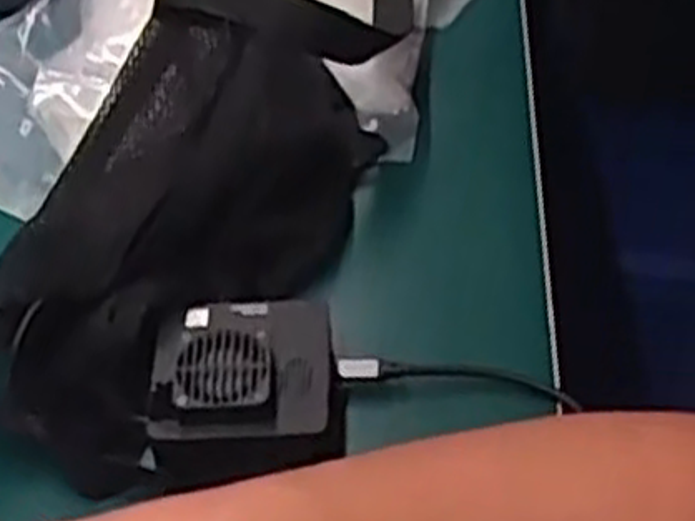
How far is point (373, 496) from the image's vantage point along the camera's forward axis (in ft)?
1.168

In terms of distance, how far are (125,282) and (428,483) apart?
197 millimetres

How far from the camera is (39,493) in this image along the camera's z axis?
0.502 m

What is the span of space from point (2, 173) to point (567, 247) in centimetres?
66.5

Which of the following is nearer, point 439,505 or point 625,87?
point 439,505

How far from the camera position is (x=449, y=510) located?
1.192 feet

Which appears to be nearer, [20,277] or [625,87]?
[20,277]

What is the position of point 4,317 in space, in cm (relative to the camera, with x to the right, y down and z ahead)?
(-13.8, 2.3, 47.8)

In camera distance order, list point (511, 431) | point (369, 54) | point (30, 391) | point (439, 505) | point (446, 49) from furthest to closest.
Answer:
point (446, 49) → point (369, 54) → point (30, 391) → point (511, 431) → point (439, 505)

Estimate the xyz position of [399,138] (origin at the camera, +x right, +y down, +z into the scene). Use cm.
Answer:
(2.7, -6.3, 62.1)

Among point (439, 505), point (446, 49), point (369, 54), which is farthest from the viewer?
point (446, 49)

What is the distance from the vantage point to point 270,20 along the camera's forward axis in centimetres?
54.2

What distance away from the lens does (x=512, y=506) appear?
14.56 inches

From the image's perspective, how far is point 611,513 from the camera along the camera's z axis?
0.379 m

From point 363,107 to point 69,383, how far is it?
21.6 centimetres

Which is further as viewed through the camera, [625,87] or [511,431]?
[625,87]

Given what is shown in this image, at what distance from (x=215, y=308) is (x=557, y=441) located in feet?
0.585

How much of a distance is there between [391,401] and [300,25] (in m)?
0.181

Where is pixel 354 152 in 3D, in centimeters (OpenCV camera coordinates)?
(0.4, -5.5, 60.4)

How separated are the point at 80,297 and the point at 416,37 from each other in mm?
240

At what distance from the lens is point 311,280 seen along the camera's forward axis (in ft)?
1.875

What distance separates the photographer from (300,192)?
572 mm

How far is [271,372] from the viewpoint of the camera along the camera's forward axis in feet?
1.614
